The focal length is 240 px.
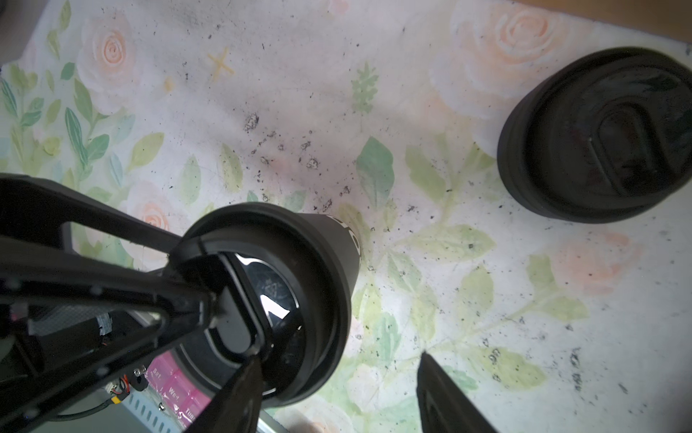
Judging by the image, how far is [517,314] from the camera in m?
0.185

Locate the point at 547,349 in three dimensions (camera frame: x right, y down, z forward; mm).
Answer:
(156, 86, 182)

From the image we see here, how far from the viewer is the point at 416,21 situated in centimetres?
17.9

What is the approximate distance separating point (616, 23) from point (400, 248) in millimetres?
187

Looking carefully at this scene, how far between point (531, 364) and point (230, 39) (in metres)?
0.359

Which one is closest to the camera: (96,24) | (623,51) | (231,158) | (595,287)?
(623,51)

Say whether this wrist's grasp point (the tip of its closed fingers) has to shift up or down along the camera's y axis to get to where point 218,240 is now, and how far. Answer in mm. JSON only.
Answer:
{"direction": "up", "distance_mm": 46}

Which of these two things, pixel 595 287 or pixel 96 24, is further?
pixel 96 24

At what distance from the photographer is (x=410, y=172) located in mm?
193

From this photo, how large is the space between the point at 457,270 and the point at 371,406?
0.143m

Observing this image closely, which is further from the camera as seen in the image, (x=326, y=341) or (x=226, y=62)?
(x=226, y=62)

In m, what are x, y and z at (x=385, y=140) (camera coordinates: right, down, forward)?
(0.037, -0.064, 0.195)

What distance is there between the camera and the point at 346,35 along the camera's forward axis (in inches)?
7.63

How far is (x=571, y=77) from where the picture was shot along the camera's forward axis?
0.443 feet

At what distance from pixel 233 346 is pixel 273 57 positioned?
216 mm

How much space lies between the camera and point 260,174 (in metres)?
0.229

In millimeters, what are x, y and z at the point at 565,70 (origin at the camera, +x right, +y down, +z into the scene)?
(127, -81, 136)

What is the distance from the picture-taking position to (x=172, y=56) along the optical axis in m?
0.239

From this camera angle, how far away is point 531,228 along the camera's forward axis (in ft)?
0.575

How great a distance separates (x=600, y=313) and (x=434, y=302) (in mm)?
110

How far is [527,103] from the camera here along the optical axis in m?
0.148

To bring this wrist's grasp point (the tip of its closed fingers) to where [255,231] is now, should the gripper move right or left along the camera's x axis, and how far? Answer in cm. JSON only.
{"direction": "left", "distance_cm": 3.5}

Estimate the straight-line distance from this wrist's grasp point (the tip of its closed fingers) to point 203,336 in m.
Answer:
0.058

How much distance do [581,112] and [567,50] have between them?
62mm

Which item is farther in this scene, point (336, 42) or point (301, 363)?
point (336, 42)

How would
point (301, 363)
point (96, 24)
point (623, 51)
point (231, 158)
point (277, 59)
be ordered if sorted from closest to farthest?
point (301, 363), point (623, 51), point (277, 59), point (231, 158), point (96, 24)

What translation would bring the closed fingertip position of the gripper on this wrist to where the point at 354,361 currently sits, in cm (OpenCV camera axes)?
(1.4, 6.7, 13.0)
